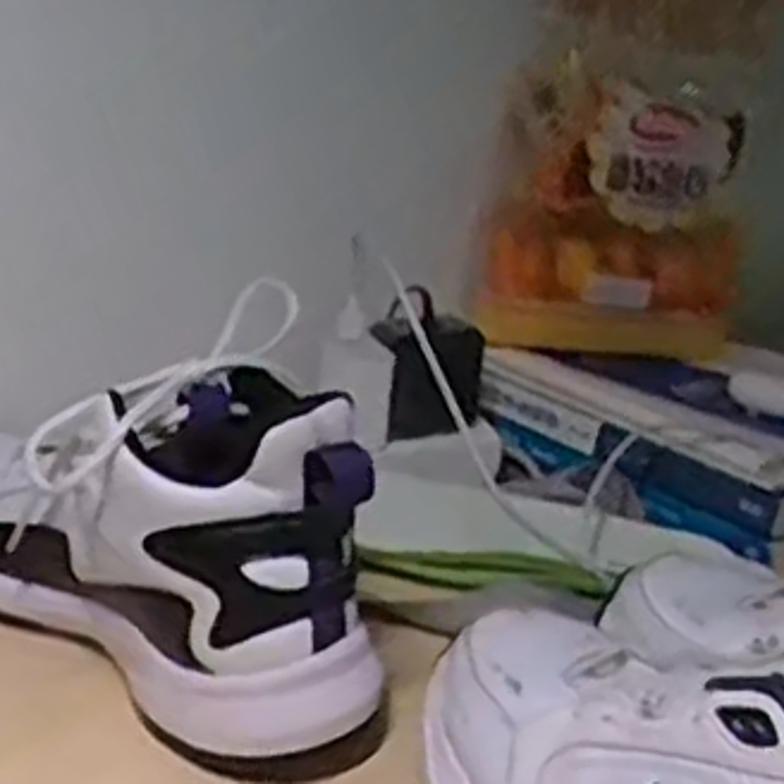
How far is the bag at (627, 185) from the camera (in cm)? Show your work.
Opposite edges: (584, 48), (584, 350)
True size ~ 19.7 cm
Size in pixels = 350 - 48 = 302 px
Focal length ~ 1350 px
Depth = focal length * true size / size in pixels = 1350 * 19.7 / 302 = 88.1 cm
